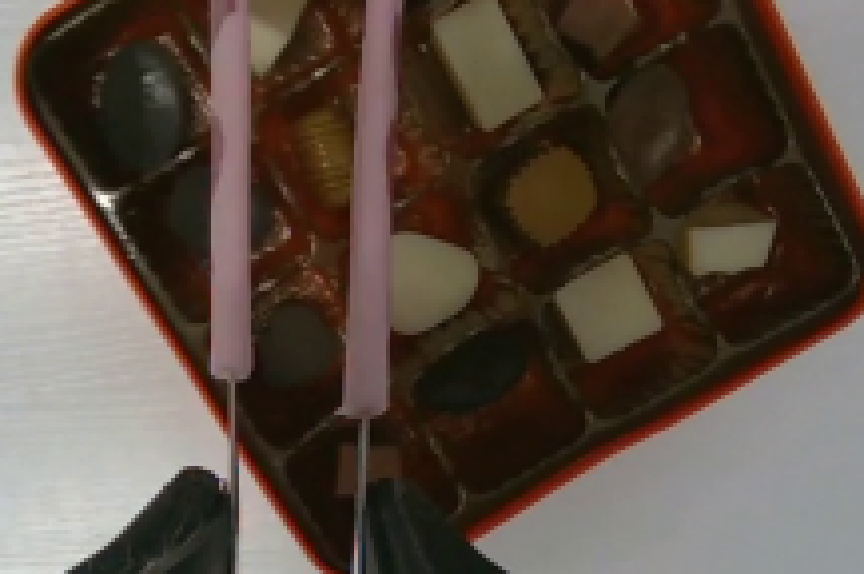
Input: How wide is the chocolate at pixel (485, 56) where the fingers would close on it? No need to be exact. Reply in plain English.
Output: 21 millimeters wide.
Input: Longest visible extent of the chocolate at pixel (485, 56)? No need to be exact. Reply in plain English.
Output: Maybe 35 millimeters.
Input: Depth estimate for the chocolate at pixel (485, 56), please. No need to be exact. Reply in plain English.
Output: 273 millimeters from the camera.
